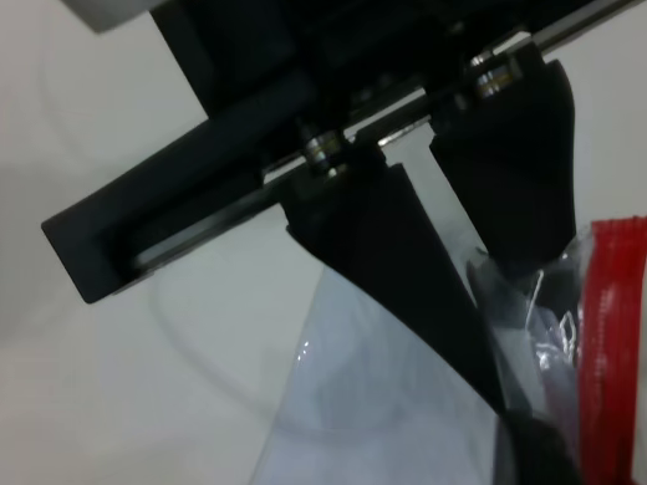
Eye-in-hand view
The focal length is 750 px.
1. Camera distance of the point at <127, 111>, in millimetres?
418 millimetres.
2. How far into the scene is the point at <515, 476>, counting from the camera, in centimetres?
10.1 centimetres.
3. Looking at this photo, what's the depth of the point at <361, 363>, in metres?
0.309 metres.
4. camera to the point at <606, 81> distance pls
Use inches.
13.1 inches.
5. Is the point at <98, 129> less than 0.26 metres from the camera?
No.
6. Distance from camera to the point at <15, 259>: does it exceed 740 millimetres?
No.
